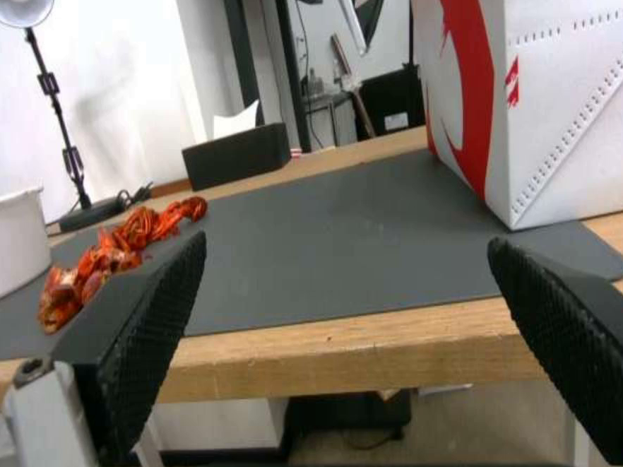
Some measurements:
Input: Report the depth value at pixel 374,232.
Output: About 30.8 centimetres.
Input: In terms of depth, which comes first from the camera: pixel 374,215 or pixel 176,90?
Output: Pixel 374,215.
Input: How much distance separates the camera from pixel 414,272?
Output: About 23.3 centimetres.
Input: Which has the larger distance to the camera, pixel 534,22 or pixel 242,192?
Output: Pixel 242,192.
